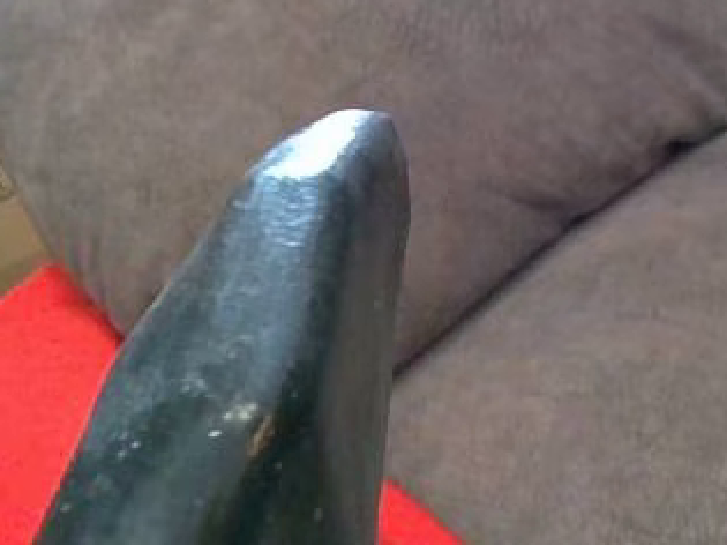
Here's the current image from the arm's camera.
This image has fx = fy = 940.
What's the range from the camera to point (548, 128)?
~0.377 m.
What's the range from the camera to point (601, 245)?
~0.380 m.
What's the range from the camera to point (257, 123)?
~0.355 m.
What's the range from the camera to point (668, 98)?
~0.397 m.
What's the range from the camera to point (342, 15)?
~0.368 m.
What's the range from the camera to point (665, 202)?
~0.385 m.
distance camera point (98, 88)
~0.367 m.
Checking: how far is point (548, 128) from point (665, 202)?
~0.061 m.
